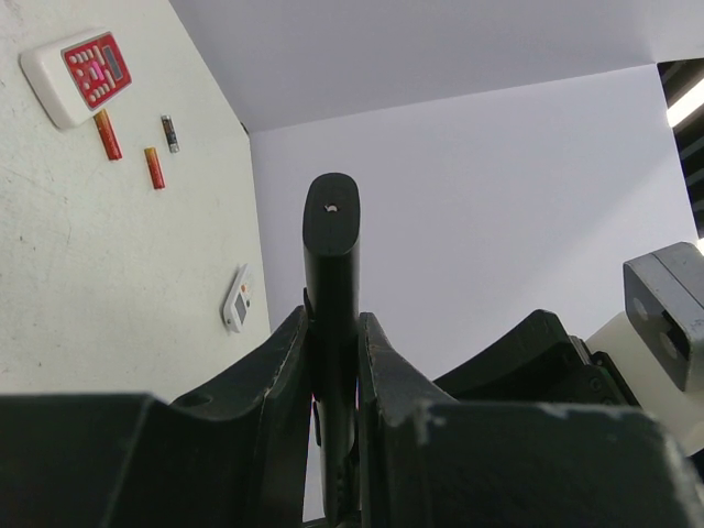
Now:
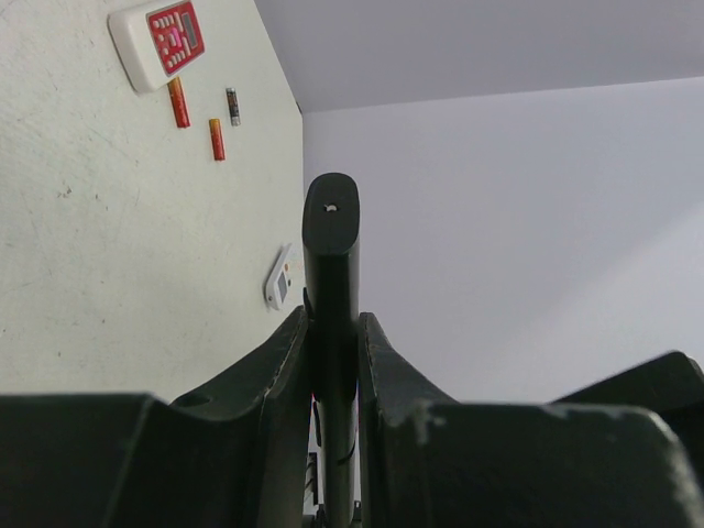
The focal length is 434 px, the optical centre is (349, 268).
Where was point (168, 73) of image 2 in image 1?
[92, 107]
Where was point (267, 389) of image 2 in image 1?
on the gripper
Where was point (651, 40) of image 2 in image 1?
[571, 39]
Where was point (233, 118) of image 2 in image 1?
[171, 145]
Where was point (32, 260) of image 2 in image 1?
out of view
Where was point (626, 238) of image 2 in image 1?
[572, 225]
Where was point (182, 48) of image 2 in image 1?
[105, 81]
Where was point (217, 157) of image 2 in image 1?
[156, 186]
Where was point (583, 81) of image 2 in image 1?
[516, 81]
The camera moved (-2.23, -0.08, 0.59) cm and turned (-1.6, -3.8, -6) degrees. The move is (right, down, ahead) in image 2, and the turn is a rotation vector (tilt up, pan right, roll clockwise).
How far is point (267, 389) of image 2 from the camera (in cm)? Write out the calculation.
Match in image 1: it moves with the camera, so can't triangulate
Depth ≈ 8.0 cm
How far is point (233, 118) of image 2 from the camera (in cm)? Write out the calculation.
Match in image 1: (171, 145)
Lens distortion: small
Without the rotation = (171, 145) rotated by (1.6, 3.8, 6) degrees = (216, 119)
Parallax in x = 216 − 233 = -17 px
Pixels from centre = 216 − 349 = -133 px
Depth = (focal length × move right − pixels from centre × move ahead) / parallax = (434 × (-2.23) − (-133) × 0.59) / (-17) = (-967.82 − (-78.47)) / (-17) = -889.35 / (-17) = 52.3 cm
